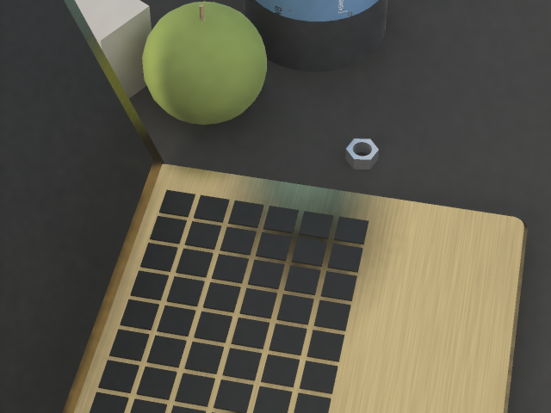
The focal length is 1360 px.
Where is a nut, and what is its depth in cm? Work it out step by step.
Location: (364, 148)
Endpoints: (345, 154), (378, 154)
Apparent size = 378 - 345 = 33 px
Real size: about 1.8 cm
Depth = focal length * real size / apparent size = 1360 * 1.8 / 33 = 74.2 cm
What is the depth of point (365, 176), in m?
0.764
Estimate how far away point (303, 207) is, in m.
0.733
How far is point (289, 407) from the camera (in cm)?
64.9
